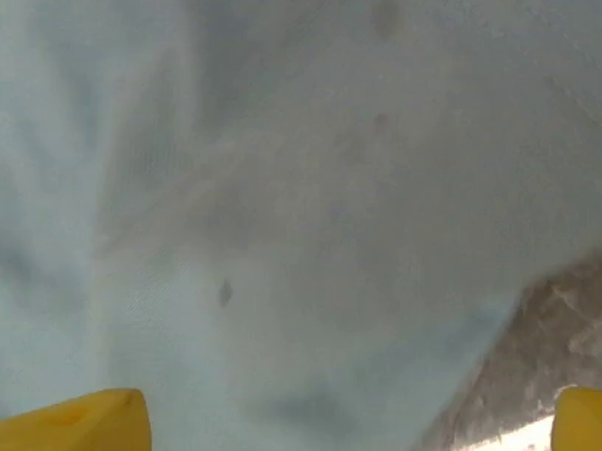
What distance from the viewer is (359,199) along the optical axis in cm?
13.1

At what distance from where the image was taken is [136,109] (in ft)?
0.465

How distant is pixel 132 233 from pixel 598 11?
119 millimetres

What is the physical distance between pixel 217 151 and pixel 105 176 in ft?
0.102

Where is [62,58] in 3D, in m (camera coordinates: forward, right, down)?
(0.145, -0.058, -0.041)

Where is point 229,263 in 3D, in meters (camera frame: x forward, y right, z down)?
(0.145, -0.017, 0.009)

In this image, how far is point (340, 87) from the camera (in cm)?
12.6

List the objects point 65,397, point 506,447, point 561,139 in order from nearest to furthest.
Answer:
point 561,139 → point 506,447 → point 65,397

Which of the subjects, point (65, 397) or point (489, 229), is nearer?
point (489, 229)

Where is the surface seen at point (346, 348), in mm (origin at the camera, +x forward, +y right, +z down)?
(142, 11, 30)

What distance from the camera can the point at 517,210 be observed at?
122 mm

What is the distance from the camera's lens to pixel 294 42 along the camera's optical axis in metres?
0.127

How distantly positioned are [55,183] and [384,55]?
0.300 ft

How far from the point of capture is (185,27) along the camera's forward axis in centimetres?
13.4

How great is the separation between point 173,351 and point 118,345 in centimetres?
1.7

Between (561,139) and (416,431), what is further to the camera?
(416,431)

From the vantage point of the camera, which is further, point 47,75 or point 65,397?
point 65,397

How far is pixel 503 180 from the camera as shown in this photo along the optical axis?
12.1 cm

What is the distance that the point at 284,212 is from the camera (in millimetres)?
138

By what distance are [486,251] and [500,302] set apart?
12 millimetres

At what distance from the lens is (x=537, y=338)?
0.127 metres

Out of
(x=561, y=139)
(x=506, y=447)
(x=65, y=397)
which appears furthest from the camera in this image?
(x=65, y=397)

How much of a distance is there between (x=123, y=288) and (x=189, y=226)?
2.8 centimetres
